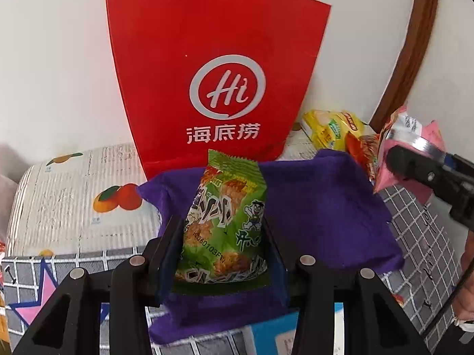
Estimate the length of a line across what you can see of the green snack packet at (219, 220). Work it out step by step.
Real span ≈ 4.1 cm
Edge pixels: (185, 221), (262, 220)
Apparent span = √((262 - 185)² + (221 - 220)²) = 77 px
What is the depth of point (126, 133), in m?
0.353
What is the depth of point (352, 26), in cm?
29.7
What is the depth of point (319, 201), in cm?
30.8
